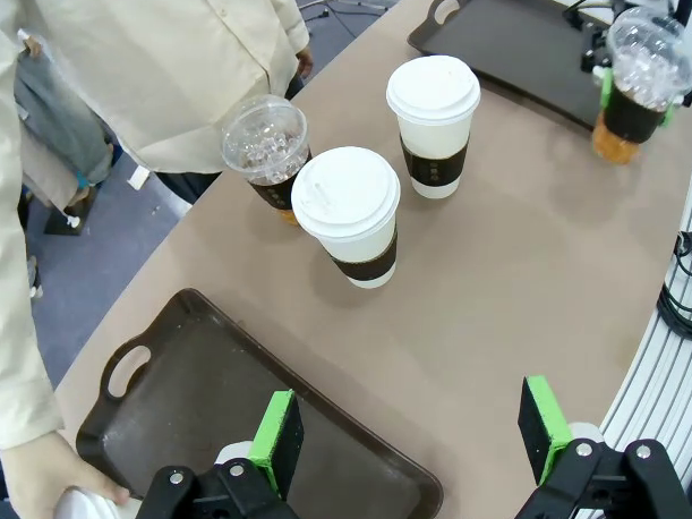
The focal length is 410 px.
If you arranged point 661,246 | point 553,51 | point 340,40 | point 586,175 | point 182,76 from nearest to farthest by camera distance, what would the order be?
point 661,246
point 586,175
point 182,76
point 553,51
point 340,40

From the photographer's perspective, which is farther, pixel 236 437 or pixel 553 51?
pixel 553 51

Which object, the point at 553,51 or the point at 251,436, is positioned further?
the point at 553,51

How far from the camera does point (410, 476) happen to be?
0.371 meters

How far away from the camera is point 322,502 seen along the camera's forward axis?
1.241 feet

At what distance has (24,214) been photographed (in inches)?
77.41

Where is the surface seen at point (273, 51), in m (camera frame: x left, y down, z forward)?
(0.121, -0.347, 0.619)

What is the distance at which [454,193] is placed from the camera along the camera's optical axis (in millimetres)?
497

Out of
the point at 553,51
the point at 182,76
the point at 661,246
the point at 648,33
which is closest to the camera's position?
the point at 648,33

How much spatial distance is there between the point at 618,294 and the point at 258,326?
0.430 meters

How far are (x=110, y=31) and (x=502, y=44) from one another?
594 millimetres

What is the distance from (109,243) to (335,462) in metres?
1.775

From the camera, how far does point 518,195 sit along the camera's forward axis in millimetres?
478

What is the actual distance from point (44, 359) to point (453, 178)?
2.006 m

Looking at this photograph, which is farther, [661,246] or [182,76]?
[182,76]

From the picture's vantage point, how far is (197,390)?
45.6 centimetres

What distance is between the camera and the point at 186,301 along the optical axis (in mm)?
489

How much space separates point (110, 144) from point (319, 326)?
2073 millimetres

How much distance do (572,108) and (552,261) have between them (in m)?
0.254

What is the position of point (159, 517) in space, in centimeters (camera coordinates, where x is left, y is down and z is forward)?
(4.3, 5.9, 7.5)

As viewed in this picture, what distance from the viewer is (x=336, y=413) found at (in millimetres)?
399

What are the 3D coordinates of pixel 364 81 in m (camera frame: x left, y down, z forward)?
(-0.028, -0.280, 0.603)

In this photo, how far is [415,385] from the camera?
41.5 cm
